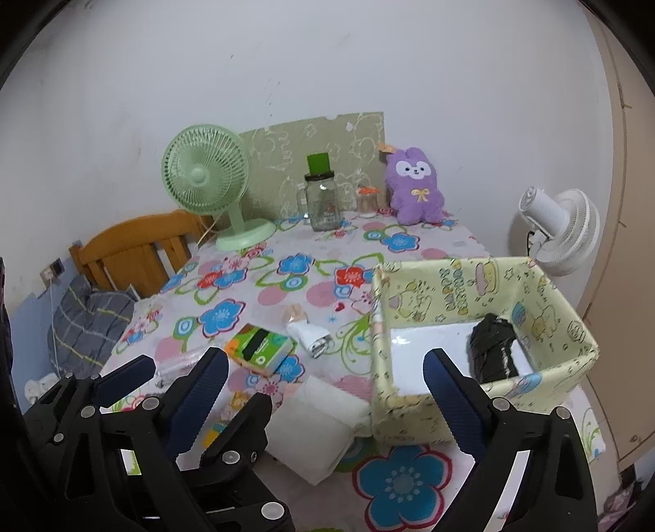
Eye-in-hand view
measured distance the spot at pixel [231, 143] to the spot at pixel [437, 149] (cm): 54.1
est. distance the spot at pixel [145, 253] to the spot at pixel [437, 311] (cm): 99.1
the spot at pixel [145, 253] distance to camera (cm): 79.8
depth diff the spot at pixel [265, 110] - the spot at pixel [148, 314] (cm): 14.9
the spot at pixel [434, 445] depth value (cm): 17.6
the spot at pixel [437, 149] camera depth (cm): 59.5
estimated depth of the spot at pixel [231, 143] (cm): 44.2
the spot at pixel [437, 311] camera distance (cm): 26.7
